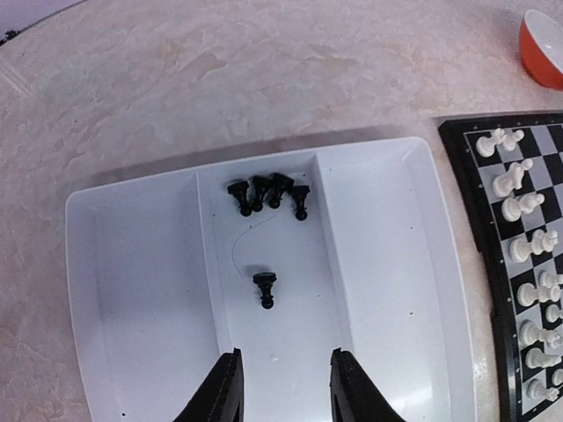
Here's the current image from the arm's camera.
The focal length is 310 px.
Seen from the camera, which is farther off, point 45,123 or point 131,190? Point 45,123.
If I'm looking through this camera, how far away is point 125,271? Somewhere near 8 inches.
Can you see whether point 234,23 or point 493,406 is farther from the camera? Farther: point 234,23
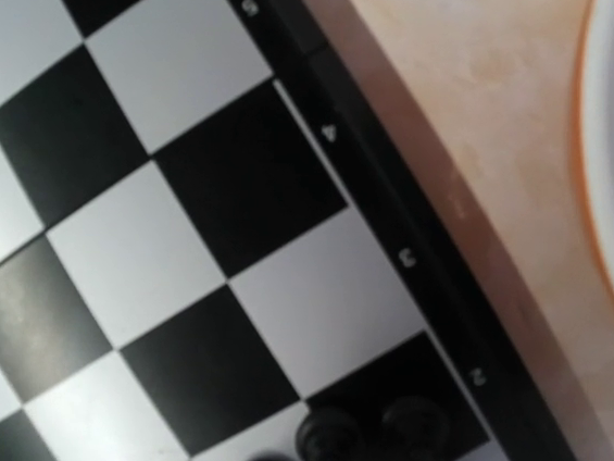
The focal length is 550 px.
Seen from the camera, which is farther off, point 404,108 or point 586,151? Point 404,108.
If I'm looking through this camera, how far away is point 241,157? Somewhere near 5 inches.
